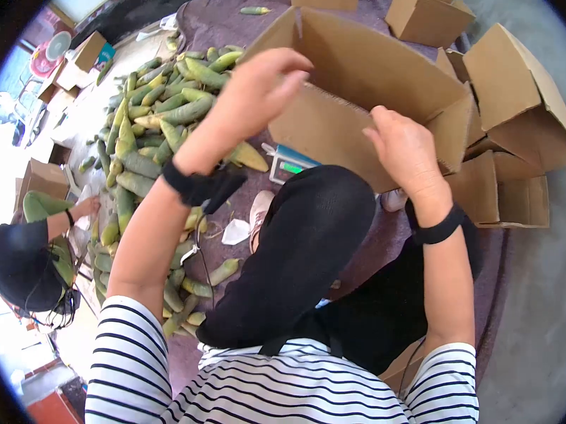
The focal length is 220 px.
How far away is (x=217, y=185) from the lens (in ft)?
0.844

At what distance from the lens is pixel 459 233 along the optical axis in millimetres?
192

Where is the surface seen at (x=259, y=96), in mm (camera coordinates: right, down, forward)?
(-23, -108, 182)

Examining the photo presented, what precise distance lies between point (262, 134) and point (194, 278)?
53.7cm

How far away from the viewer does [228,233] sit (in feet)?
2.309

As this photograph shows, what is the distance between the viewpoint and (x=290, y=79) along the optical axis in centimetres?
19.5

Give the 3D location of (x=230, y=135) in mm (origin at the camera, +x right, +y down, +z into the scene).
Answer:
(-50, -71, 191)

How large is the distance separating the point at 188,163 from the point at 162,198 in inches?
1.81

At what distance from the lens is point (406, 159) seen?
21.0cm

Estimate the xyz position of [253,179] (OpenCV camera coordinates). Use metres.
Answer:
(-0.097, -0.107, 0.709)

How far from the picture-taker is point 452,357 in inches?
6.14

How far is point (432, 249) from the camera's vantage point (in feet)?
0.702

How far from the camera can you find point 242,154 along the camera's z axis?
2.164ft

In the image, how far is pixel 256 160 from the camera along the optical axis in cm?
67.5

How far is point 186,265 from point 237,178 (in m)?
0.546
